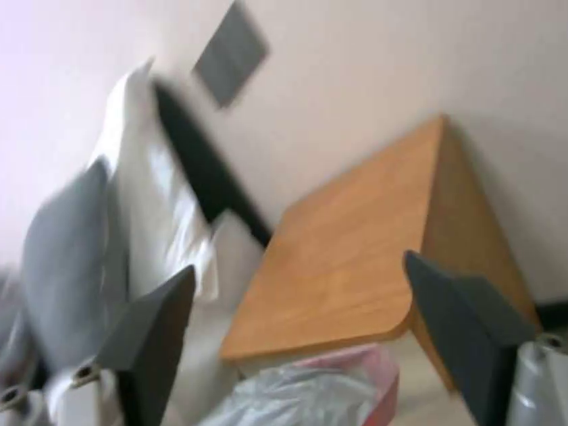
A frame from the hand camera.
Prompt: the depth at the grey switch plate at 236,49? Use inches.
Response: Roughly 25.9 in.

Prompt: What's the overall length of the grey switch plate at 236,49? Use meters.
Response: Roughly 0.160 m.

